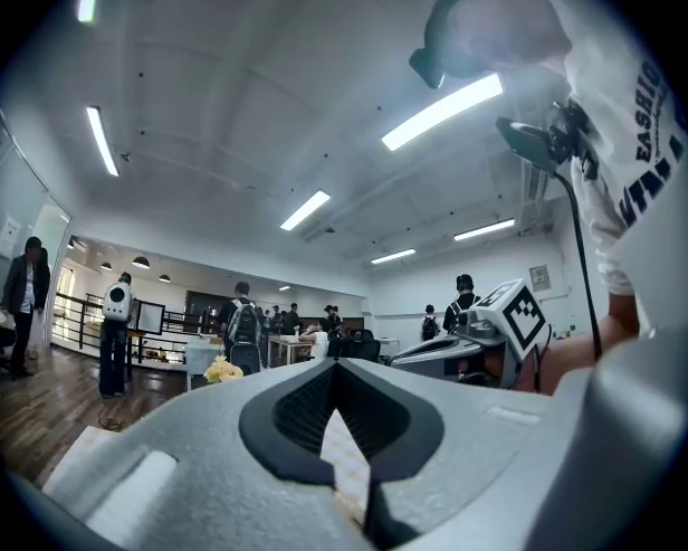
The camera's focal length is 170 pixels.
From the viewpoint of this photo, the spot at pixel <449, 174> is 7.2 ft away.
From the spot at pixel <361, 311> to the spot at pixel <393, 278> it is 5.1 ft.
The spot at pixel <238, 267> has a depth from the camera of 9.7 ft.
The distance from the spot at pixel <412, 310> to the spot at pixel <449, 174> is 11.4 ft.
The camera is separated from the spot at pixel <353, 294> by 16.6 ft.
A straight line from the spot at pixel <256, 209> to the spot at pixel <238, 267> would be 4.2 ft long.
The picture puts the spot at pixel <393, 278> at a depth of 16.8 ft.
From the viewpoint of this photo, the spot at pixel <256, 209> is 10.3 ft away.
